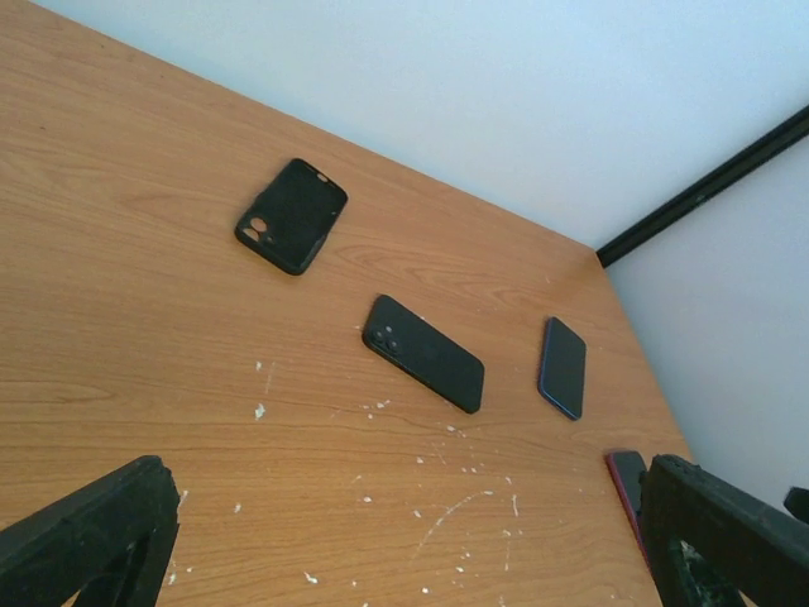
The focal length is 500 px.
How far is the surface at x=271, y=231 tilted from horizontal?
1°

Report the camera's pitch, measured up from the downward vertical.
50°

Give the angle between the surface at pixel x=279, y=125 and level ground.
0°

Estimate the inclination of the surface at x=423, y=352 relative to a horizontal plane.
0°

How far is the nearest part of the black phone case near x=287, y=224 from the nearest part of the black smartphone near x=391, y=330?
7.3 cm

